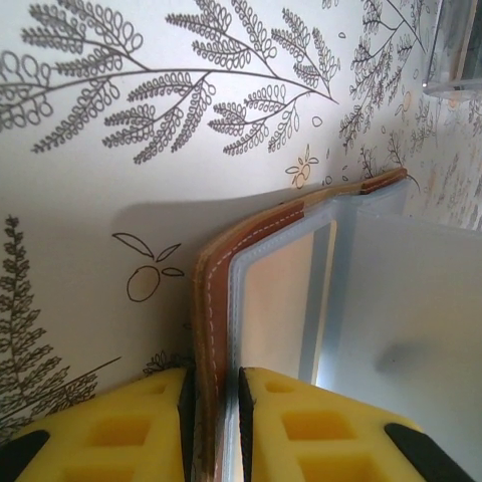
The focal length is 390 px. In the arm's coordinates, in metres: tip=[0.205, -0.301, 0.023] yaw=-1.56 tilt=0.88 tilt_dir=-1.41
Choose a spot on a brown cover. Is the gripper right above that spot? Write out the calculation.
Brown cover: pixel (209, 290)
Spot straight below the gripper: (216, 384)
Offset right in the image ≈ -0.005 m
Offset up in the image ≈ 0.027 m
Image right, in the arm's axes = (cos(yaw), sin(yaw)) = (cos(-1.56), sin(-1.56)) = (0.011, -1.000)
Image up, in the arm's axes = (-sin(yaw), cos(yaw)) = (1.000, 0.011)
Move = offset right × image right + offset up × image up = -0.005 × (0.011, -1.000) + 0.027 × (1.000, 0.011) = (0.027, 0.005) m
Target = tip + move = (0.205, -0.301) + (0.027, 0.005) = (0.232, -0.296) m
Length of the move = √(0.027² + 0.005²) = 0.027 m
Lined up (within 0.02 m)? 0.027 ≥ 0.02, so no
